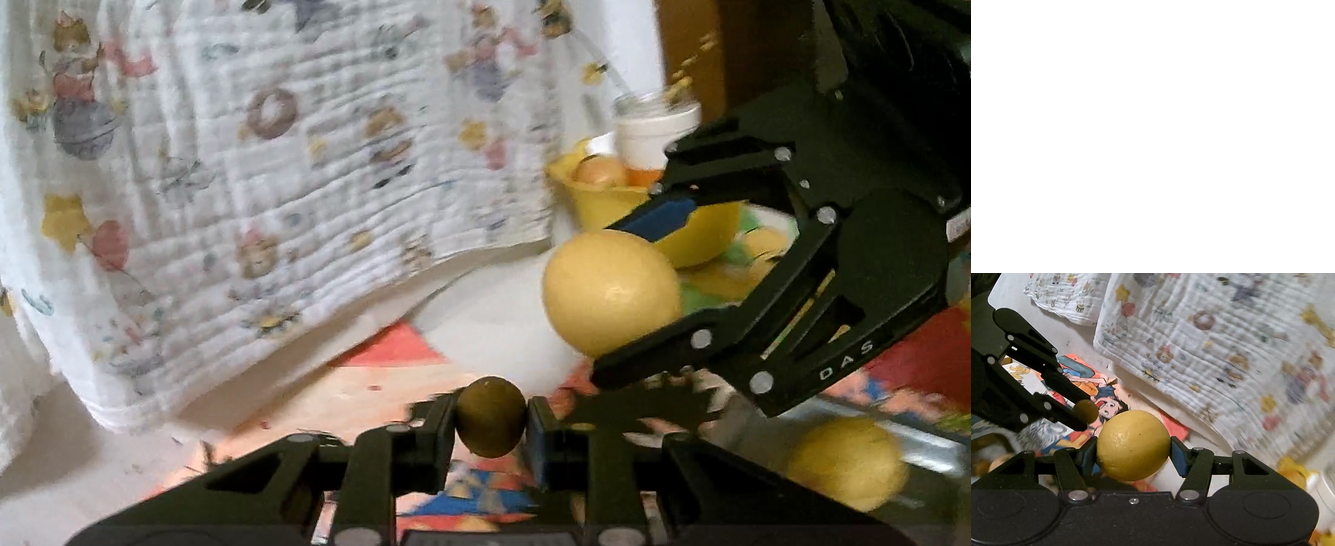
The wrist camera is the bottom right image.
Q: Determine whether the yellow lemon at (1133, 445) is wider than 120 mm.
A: No
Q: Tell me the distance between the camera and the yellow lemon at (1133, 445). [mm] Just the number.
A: 118
